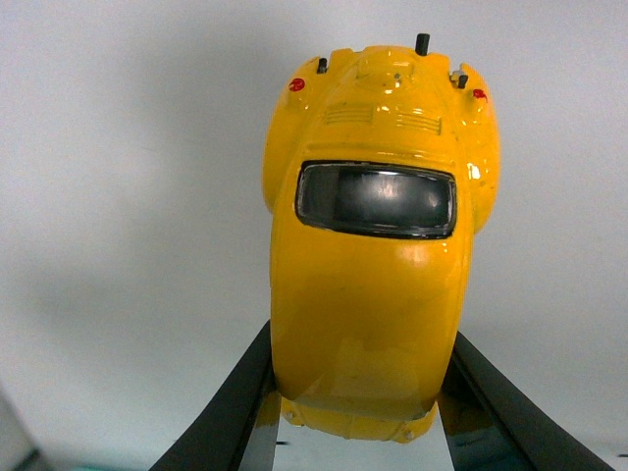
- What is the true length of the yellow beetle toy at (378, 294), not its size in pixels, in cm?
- around 8.3cm
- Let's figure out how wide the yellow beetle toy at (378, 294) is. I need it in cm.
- Close to 3.5cm.
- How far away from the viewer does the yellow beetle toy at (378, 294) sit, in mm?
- Around 66mm.
